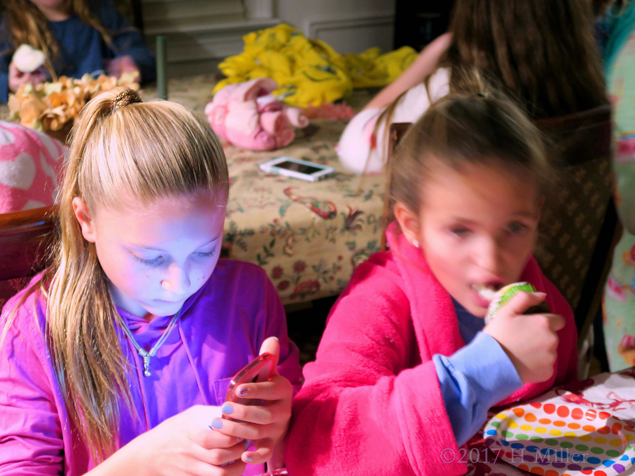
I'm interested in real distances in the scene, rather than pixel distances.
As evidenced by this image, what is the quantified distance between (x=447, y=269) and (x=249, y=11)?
315 cm

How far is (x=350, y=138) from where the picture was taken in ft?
5.76

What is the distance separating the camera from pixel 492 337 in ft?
2.17

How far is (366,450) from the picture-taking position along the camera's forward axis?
680mm

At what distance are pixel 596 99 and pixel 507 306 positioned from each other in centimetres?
85

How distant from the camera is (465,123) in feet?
2.58

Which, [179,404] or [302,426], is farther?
[179,404]

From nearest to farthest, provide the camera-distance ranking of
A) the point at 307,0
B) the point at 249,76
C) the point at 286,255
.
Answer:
the point at 286,255
the point at 249,76
the point at 307,0

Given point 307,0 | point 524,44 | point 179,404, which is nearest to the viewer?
point 179,404

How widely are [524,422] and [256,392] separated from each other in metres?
0.37

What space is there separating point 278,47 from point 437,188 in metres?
1.95

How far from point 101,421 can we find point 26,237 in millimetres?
275

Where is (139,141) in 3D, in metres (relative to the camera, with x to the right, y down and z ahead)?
(-0.23, -0.12, 0.76)

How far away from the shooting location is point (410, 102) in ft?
5.00

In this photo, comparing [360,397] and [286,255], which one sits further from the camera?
[286,255]

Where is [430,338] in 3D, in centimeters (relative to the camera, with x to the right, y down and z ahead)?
(16, 14, 85)

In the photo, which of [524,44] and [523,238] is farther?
[524,44]

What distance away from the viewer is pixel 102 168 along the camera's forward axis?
76cm

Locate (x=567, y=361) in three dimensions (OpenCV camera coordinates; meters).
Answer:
(0.40, 0.20, 0.96)

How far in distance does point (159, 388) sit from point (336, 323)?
0.92 ft

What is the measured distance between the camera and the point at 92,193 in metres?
0.77

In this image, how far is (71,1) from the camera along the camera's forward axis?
95.8 inches

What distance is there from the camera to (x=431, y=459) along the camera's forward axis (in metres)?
0.64
